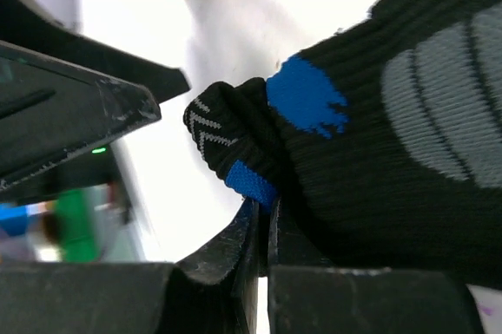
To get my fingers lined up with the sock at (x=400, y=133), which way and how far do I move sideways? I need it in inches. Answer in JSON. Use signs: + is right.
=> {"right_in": 1.6}
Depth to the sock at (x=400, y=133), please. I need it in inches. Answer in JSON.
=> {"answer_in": 3.9}
